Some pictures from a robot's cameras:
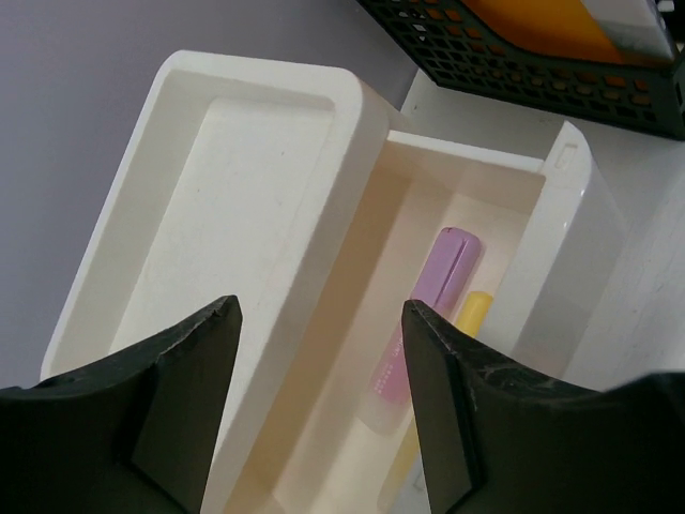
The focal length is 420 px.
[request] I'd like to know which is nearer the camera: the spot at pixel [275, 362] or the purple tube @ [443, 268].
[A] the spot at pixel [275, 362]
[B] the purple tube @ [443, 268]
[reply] A
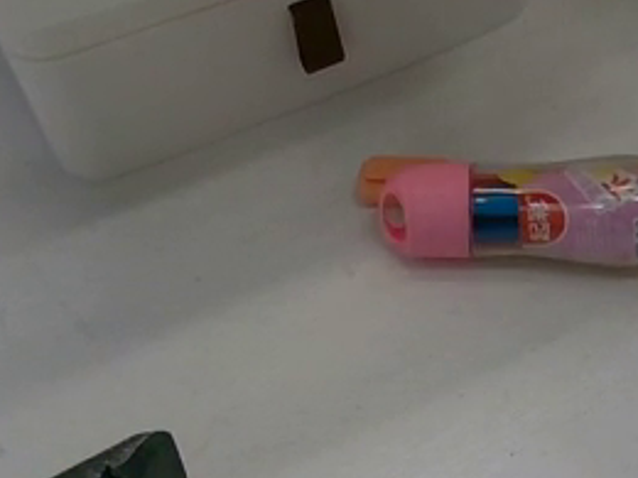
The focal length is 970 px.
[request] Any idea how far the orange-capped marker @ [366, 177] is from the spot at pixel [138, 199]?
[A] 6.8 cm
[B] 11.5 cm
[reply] B
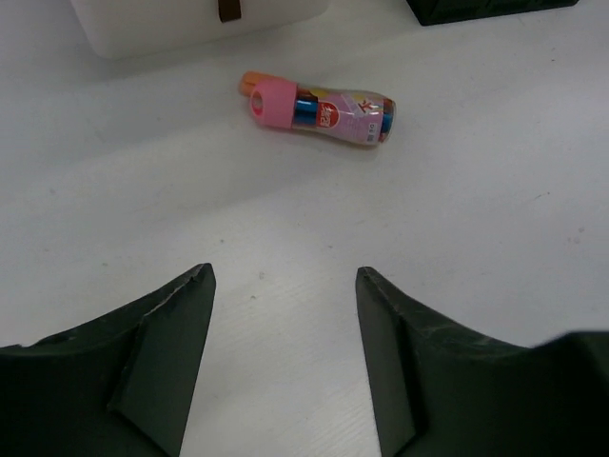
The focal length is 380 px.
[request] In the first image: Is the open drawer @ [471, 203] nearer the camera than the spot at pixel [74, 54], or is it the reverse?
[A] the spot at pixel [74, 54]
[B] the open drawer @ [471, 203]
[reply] B
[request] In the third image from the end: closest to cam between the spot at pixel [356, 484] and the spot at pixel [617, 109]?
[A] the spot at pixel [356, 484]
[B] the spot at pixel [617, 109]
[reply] A
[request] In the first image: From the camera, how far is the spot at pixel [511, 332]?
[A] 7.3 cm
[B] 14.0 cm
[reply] B
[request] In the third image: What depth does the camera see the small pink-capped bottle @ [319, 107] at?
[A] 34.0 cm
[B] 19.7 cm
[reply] A
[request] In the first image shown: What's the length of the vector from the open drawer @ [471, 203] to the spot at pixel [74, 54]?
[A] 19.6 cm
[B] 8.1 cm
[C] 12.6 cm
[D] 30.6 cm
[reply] D
